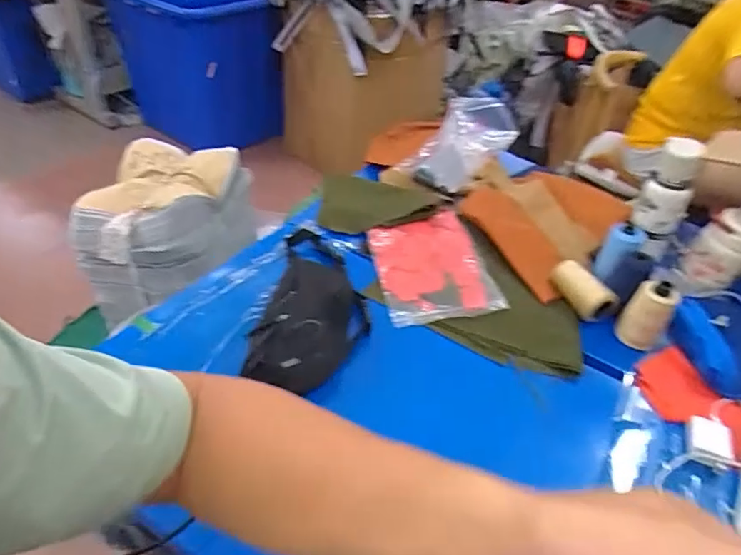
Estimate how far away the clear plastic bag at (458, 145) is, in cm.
119.6
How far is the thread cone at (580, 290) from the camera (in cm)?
90.9
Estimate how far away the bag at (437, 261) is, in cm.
94.7
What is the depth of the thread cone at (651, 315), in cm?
83.5
